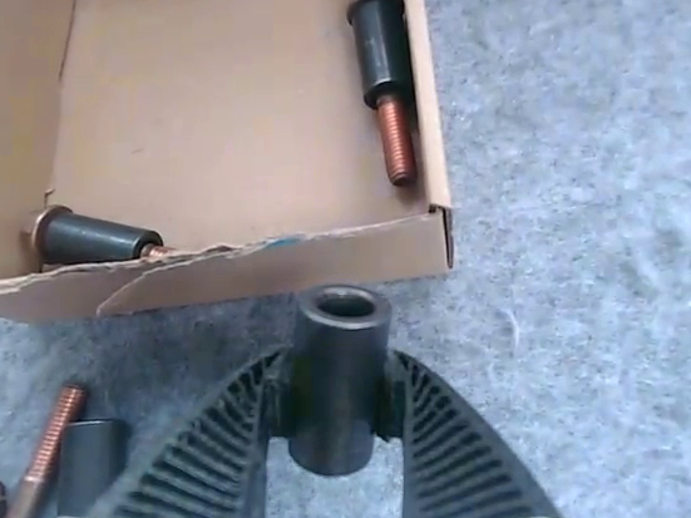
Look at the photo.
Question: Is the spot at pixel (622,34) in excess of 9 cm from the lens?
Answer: yes

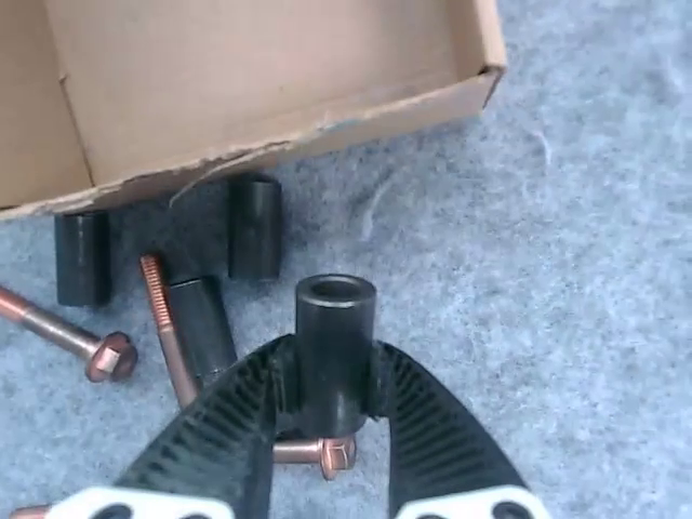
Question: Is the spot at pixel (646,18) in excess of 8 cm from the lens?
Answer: yes

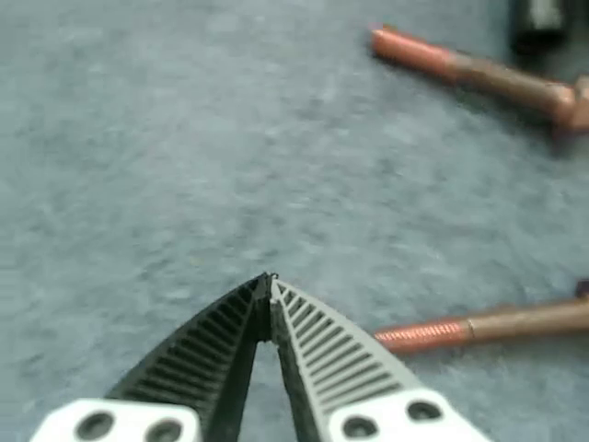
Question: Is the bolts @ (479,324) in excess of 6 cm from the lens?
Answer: yes

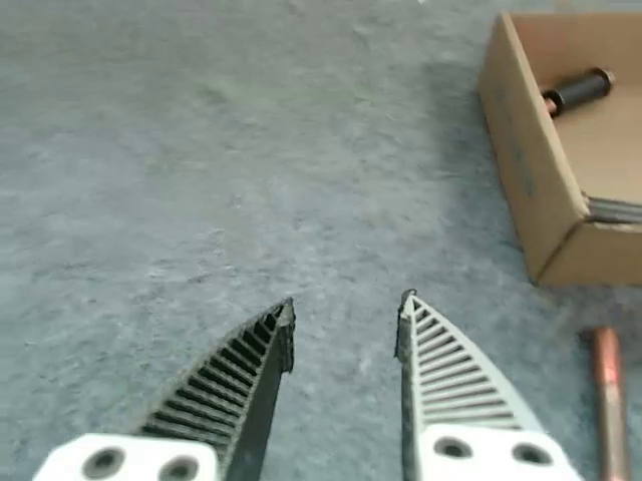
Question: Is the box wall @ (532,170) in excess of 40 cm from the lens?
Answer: no

